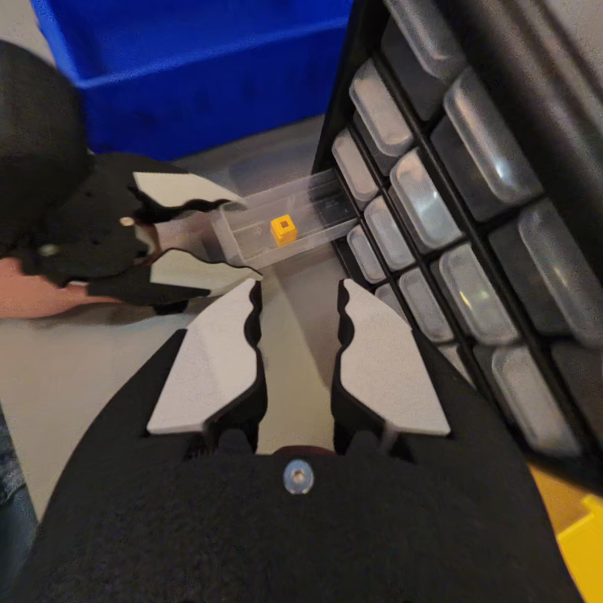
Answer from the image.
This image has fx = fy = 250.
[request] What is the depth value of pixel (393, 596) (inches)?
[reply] 1.4 inches
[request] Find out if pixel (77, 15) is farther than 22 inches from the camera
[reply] nope
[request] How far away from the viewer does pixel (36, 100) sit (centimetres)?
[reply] 7.8 centimetres
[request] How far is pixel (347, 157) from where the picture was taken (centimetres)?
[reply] 19.5 centimetres
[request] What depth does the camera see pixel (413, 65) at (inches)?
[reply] 5.0 inches
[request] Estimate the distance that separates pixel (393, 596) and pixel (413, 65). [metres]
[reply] 0.189 metres
